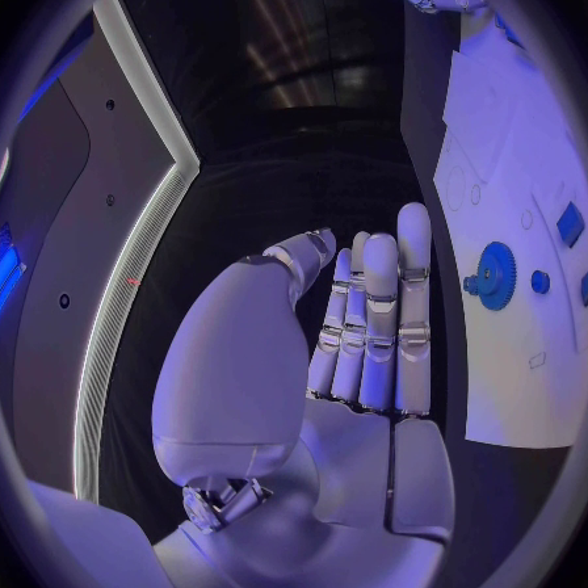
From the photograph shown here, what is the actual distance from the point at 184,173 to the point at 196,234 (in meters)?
0.868

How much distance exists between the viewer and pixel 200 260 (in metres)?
0.956

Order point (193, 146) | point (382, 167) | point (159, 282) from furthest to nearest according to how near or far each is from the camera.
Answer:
point (193, 146)
point (159, 282)
point (382, 167)

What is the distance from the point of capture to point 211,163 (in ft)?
4.481

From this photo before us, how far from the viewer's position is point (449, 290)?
28.1 cm

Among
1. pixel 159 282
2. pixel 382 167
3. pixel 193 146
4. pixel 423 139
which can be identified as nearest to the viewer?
pixel 423 139

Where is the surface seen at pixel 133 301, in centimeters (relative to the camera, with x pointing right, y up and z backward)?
(-126.5, -4.3, -107.9)

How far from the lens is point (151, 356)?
2.773ft

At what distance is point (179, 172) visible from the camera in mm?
1365

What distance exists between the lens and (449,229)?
0.264m

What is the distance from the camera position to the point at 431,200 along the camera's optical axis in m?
0.366

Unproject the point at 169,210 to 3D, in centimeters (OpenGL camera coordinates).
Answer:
(-107.8, 58.1, -128.2)

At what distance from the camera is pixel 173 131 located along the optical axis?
122.9 centimetres

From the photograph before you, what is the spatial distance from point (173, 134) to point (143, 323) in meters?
1.424

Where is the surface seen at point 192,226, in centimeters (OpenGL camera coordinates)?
(-71.0, 37.9, -110.7)

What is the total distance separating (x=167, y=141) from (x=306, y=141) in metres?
1.360

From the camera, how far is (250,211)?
95.0cm

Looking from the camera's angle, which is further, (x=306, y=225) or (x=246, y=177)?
(x=246, y=177)

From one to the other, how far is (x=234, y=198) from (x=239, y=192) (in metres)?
0.049

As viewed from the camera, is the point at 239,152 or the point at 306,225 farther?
the point at 239,152

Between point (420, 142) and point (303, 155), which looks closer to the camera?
point (420, 142)

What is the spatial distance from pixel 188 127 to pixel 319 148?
1.315 metres

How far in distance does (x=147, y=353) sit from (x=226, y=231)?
2.555ft
